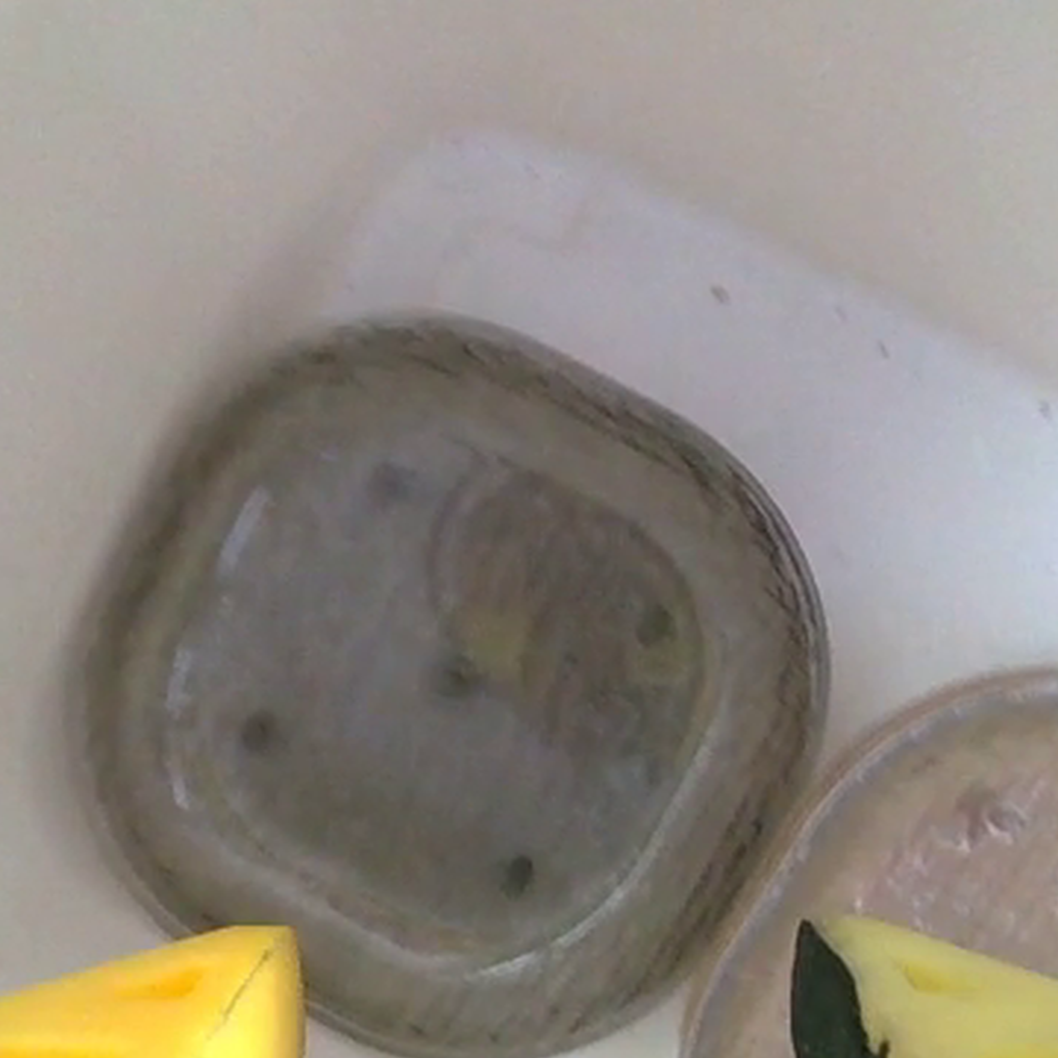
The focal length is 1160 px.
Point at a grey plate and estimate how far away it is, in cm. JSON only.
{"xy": [456, 674], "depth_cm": 26.4}
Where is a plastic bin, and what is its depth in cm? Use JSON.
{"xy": [1024, 195], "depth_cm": 24.6}
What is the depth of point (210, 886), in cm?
27.2
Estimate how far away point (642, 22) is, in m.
0.253
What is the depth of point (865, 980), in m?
0.078
